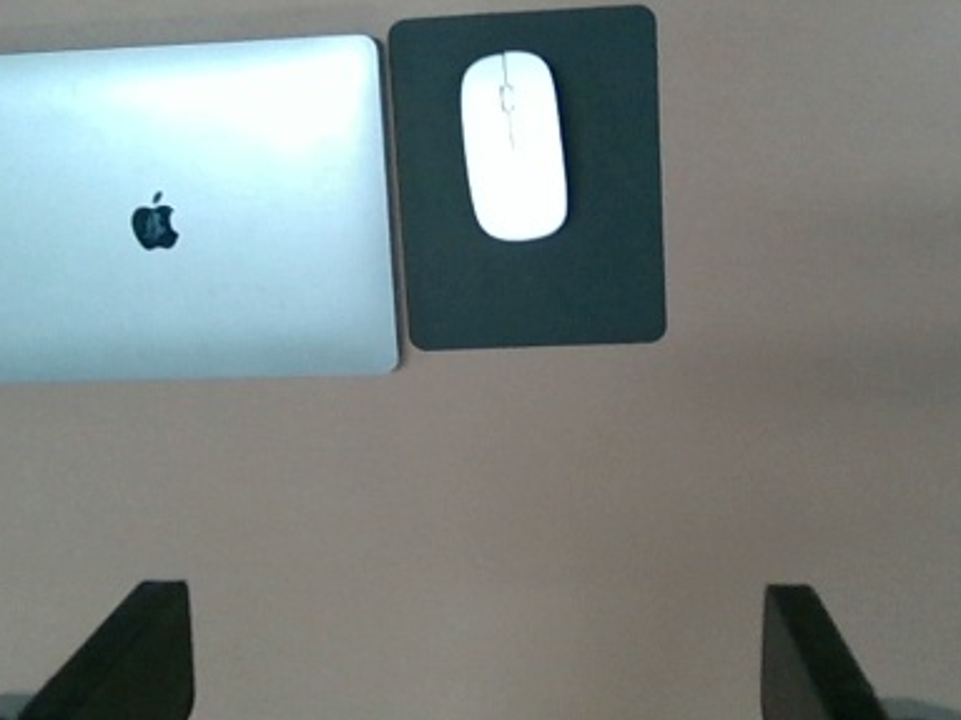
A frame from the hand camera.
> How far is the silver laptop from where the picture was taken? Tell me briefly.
Maybe 24.2 inches.
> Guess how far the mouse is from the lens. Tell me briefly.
23.2 inches, roughly.
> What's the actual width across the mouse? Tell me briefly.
2.4 inches, roughly.
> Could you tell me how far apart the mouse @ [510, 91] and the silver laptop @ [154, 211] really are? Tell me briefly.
roughly 9.4 inches
